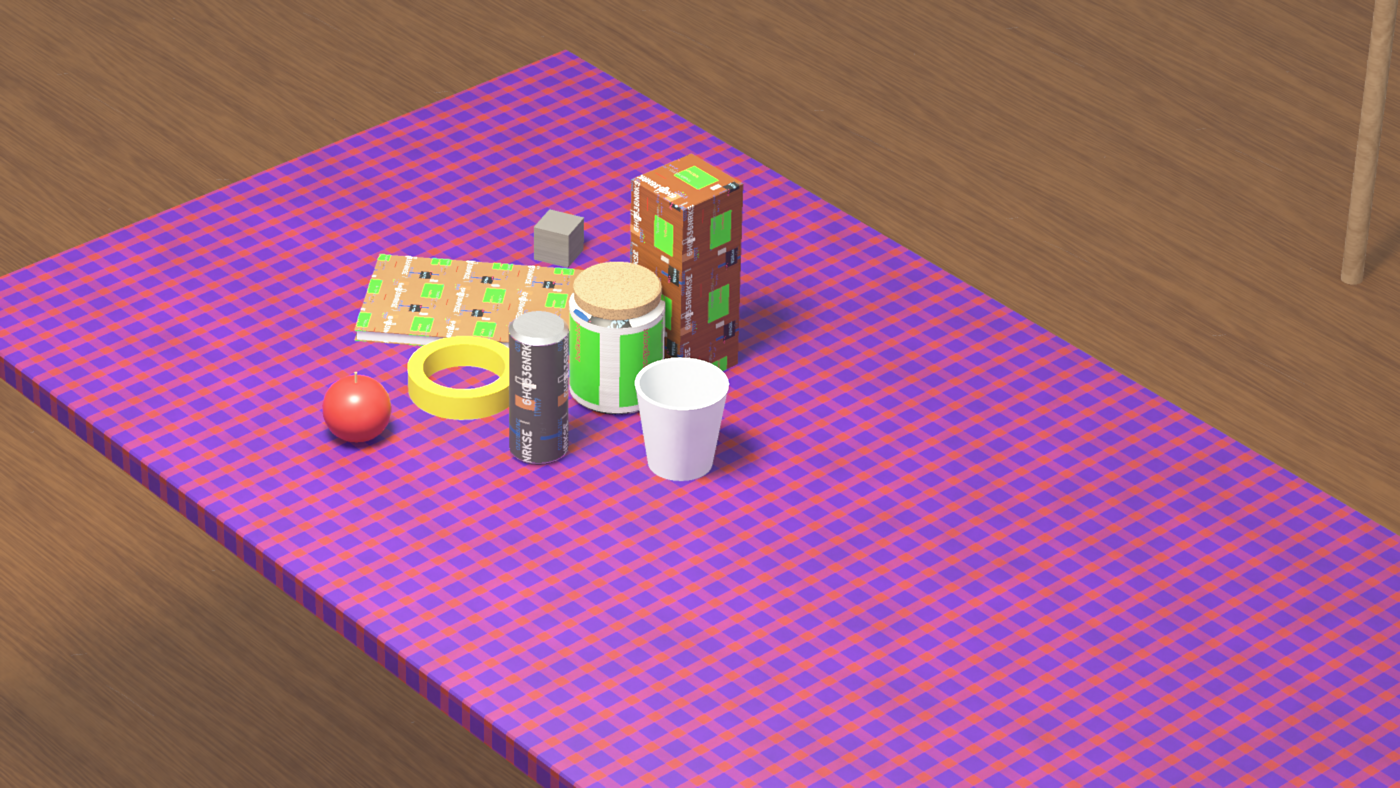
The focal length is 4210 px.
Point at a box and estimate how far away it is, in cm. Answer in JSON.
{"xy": [692, 255], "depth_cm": 379.0}
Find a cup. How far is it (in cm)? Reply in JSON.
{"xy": [681, 415], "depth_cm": 369.2}
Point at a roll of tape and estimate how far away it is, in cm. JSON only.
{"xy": [457, 398], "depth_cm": 380.5}
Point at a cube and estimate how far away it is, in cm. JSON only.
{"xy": [558, 238], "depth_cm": 402.5}
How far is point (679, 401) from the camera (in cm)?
377.0
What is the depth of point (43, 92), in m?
5.75
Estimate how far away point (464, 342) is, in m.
3.88
